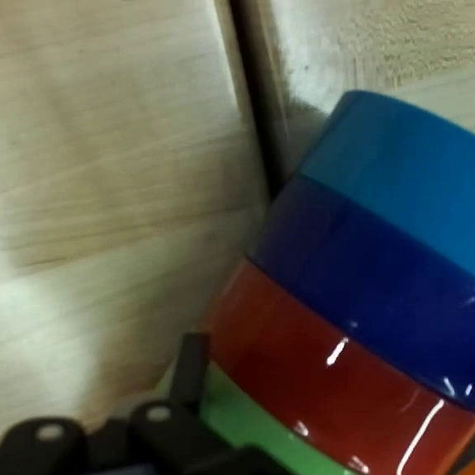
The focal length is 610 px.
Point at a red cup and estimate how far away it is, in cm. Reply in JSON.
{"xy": [395, 432], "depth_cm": 14.7}
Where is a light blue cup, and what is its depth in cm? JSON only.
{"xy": [395, 158], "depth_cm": 14.6}
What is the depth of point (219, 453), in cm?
9.9
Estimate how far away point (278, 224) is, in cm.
16.6
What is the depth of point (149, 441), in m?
0.108
